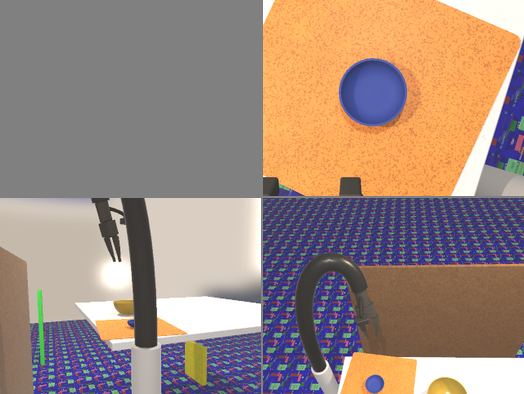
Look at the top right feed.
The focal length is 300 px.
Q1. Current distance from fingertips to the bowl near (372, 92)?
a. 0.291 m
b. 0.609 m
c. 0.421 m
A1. a

